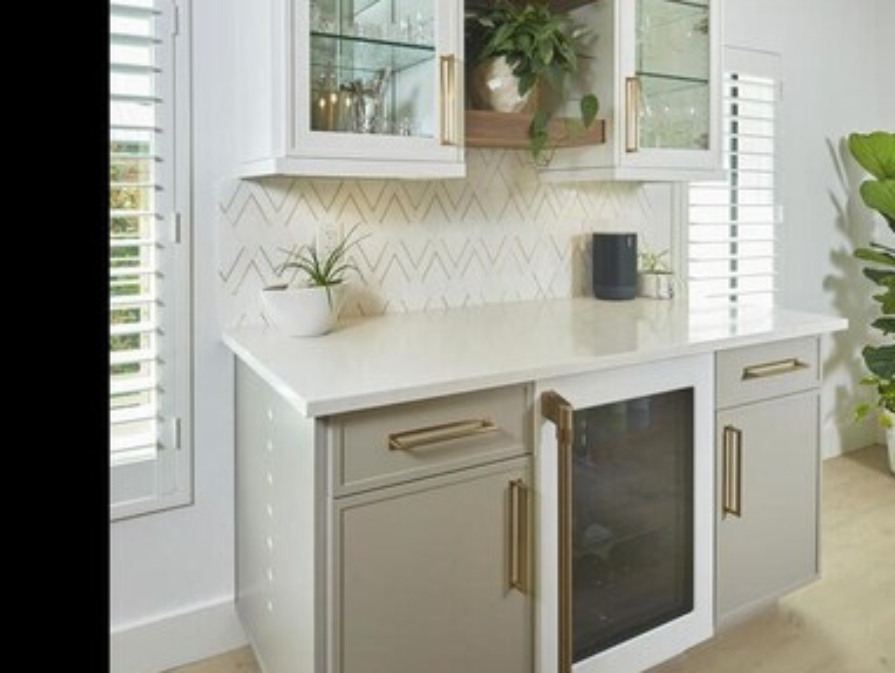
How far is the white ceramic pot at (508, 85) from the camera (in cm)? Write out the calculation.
Edges: (473, 85), (537, 85)
Actual size ~ 17.6 cm
Apparent size = 537 - 473 = 64 px
Focal length ~ 760 px
Depth = focal length * actual size / apparent size = 760 * 17.6 / 64 = 209.0 cm
